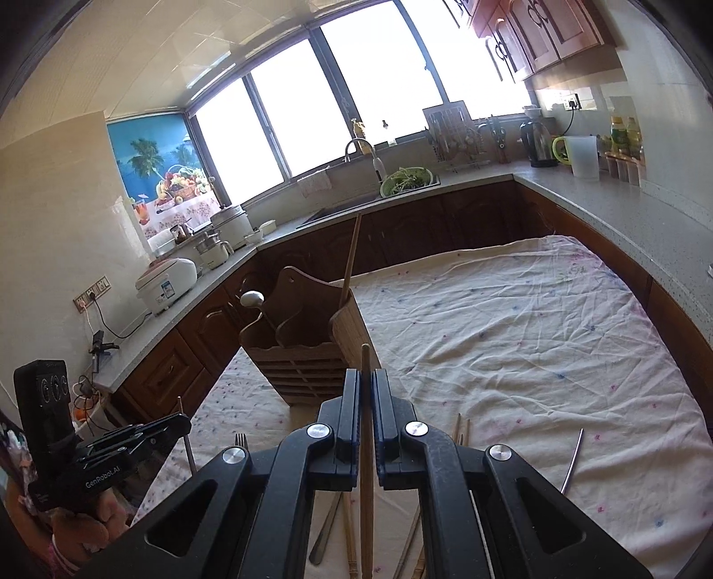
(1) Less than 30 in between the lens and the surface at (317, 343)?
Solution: Yes
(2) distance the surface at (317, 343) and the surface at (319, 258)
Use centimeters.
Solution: ~117.2 cm
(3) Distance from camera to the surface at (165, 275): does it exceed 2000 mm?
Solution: No
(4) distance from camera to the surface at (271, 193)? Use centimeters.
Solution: ~197.7 cm
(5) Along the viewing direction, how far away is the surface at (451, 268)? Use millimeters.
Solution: ~539 mm
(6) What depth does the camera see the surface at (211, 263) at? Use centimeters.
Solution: ~147.2 cm
